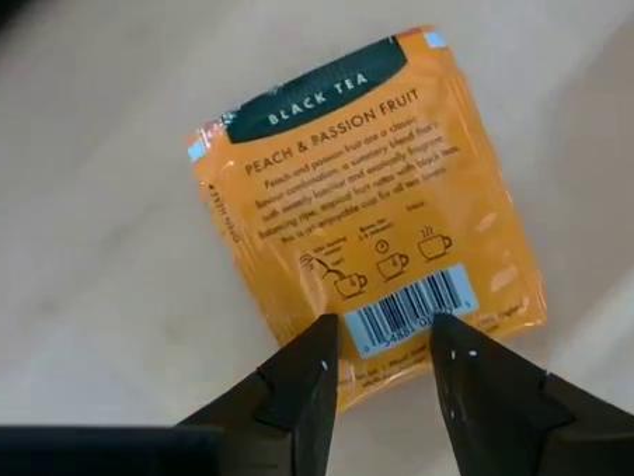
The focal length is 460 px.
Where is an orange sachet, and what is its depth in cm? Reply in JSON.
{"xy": [366, 211], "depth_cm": 8.5}
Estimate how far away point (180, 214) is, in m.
0.085
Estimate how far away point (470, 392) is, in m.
0.081
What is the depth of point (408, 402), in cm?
9.0
